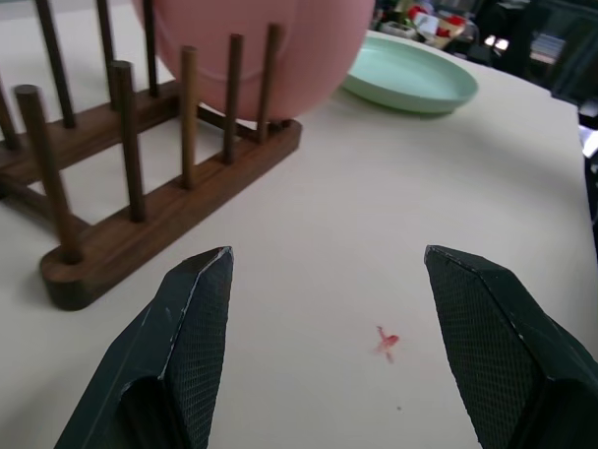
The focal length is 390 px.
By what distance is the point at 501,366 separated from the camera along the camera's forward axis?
0.069 metres

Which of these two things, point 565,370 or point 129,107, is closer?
point 565,370

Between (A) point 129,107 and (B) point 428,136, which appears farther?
(B) point 428,136

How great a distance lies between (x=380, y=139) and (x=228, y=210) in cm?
17.5

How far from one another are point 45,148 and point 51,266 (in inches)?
2.23

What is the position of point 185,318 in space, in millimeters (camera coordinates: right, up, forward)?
(-20, -17, 68)

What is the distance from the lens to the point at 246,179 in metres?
0.262

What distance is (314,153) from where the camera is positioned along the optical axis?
12.39 inches

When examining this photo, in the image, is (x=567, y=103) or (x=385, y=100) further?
(x=567, y=103)

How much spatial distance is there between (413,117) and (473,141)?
6.4 centimetres

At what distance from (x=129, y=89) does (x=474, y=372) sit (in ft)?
0.515

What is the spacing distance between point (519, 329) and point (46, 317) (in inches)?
7.01

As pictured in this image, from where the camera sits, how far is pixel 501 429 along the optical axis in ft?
0.226

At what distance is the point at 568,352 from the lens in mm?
62

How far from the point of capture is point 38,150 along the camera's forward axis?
0.137 m

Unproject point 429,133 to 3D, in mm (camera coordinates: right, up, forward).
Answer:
(129, 90, 384)

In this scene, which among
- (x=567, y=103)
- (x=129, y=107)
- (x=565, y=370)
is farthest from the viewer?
(x=567, y=103)

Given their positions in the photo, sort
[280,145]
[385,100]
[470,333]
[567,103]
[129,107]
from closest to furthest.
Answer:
1. [470,333]
2. [129,107]
3. [280,145]
4. [385,100]
5. [567,103]

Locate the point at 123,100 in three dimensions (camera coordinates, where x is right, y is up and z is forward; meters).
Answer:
(-0.073, 0.051, 0.159)

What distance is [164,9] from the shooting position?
0.269 meters

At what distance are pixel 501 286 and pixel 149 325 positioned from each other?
66mm

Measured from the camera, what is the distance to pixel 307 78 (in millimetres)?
254

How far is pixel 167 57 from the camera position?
0.290 m
